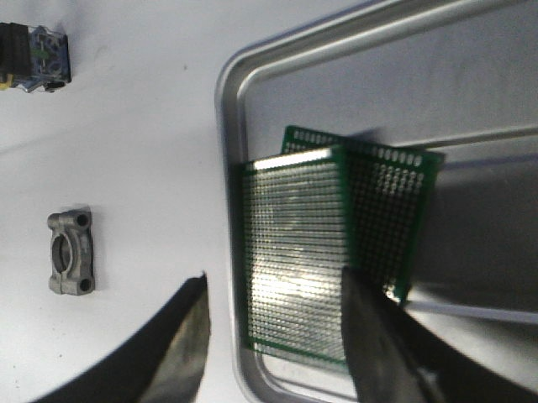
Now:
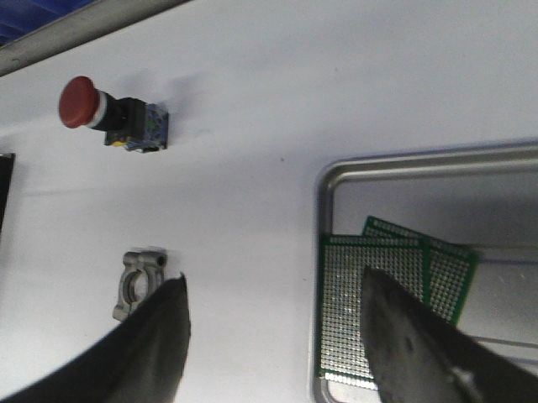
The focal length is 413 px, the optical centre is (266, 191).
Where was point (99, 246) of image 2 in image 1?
[31, 210]
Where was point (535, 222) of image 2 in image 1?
[524, 90]
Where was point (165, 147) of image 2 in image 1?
[69, 79]
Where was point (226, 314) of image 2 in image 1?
[151, 276]
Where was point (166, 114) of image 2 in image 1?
[64, 37]
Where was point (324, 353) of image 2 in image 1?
[251, 317]
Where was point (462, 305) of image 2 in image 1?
[418, 238]
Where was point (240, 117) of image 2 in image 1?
[136, 21]
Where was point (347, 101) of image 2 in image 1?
out of view
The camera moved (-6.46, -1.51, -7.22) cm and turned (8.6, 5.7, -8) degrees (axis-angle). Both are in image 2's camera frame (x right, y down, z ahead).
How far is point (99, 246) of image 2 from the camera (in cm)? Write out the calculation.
Match in image 1: (31, 210)
Lens distortion: small
With the camera's turn undone = (31, 210) rotated by (-8.6, -5.7, 8) degrees = (-35, 237)
Disparity in x = -35 - 99 = -134 px
Pixels from centre = -35 - 266 = -301 px
Depth = (focal length * move right - pixels from centre * move ahead) / disparity = (413 * (-6.46) - (-301) * (-7.22)) / (-134) = (-2667.98 - 2173.22) / (-134) = -4841.2 / (-134) = 36.1 cm
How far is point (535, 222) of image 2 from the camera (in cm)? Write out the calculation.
Match in image 1: (524, 90)
Lens distortion: small
With the camera's turn undone = (524, 90) rotated by (-8.6, -5.7, 8) degrees = (473, 189)
Disparity in x = 473 - 535 = -62 px
Pixels from centre = 473 - 266 = 207 px
Depth = (focal length * move right - pixels from centre * move ahead) / disparity = (413 * (-6.46) - 207 * (-7.22)) / (-62) = (-2667.98 - (-1494.54)) / (-62) = -1173.44 / (-62) = 18.9 cm
